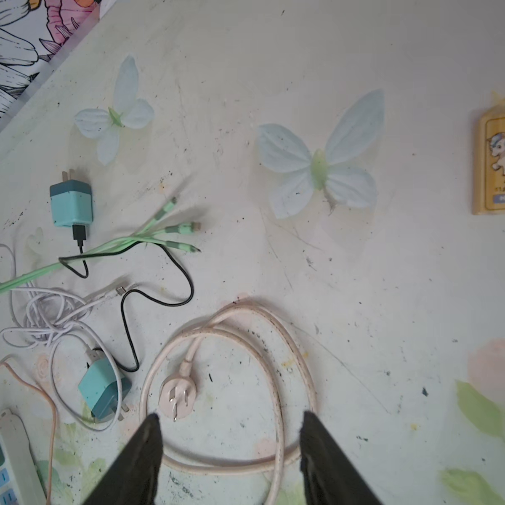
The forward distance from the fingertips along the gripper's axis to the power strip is 14 cm.
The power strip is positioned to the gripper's left.
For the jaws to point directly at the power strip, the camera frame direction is down.
